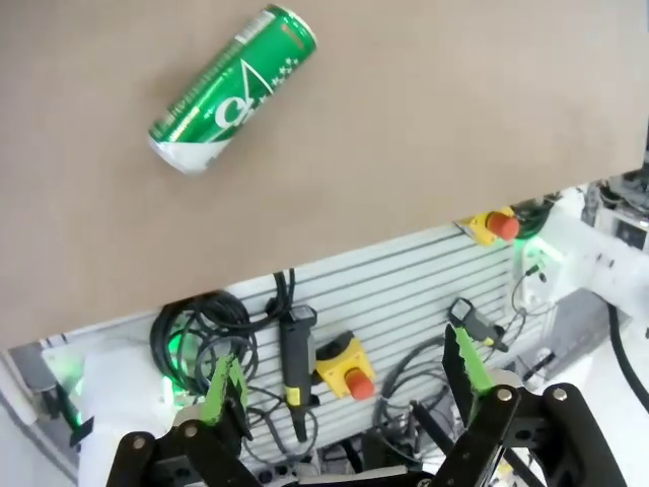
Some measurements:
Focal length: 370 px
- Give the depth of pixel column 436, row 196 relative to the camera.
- 38.3 centimeters.
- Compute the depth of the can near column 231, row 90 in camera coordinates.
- 22.4 centimeters.
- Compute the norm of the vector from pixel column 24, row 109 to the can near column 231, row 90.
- 18.1 centimeters.
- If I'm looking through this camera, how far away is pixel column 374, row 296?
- 59.0 centimeters.
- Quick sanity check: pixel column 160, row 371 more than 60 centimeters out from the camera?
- No.
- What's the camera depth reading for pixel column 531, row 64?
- 35.4 centimeters.
